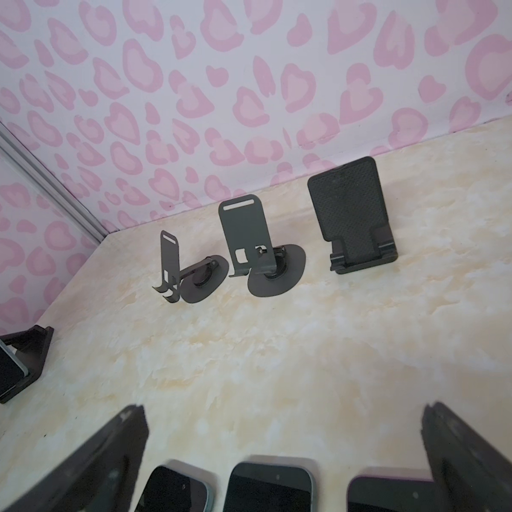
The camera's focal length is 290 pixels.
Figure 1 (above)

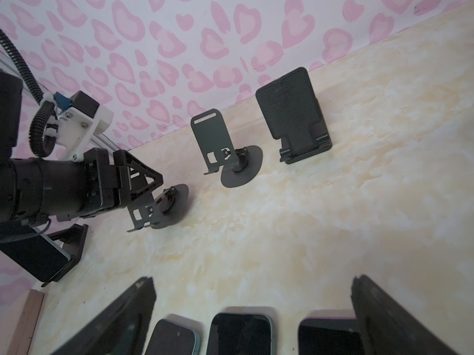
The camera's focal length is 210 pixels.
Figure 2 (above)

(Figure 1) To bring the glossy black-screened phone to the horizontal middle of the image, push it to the right.
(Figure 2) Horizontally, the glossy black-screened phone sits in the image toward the right.
